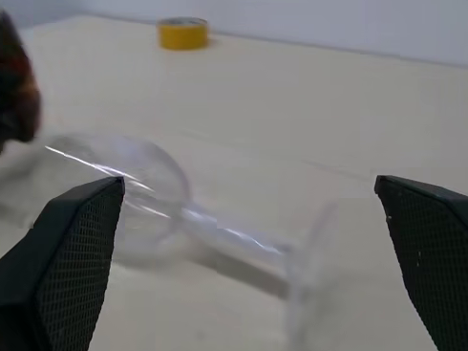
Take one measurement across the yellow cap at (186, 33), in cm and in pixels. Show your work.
Real size ≈ 8.5 cm
Opposite edges: (159, 33), (207, 33)
Apparent size = 207 − 159 = 48 px
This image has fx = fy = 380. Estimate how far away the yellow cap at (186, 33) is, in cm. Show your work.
Depth = focal length × real size ÷ apparent size = 380 × 8.5 ÷ 48 = 67.3 cm
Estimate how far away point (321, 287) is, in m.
0.220
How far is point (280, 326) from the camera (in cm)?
20.0
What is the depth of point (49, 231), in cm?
6.8
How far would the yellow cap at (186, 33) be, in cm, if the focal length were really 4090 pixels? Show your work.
Depth = focal length × real size ÷ apparent size = 4090 × 8.5 ÷ 48 = 724.3 cm
